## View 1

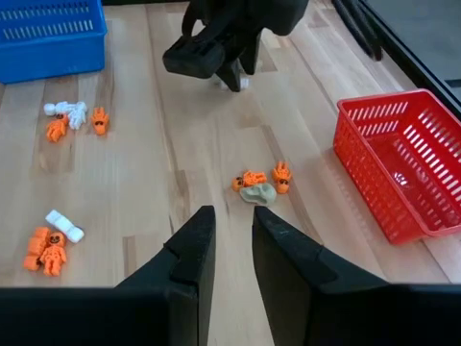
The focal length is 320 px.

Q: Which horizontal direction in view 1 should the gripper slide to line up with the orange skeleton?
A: Left.
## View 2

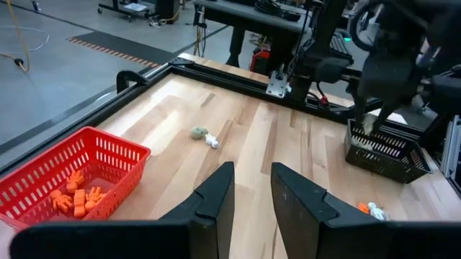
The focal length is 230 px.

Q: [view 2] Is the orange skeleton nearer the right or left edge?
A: Left.
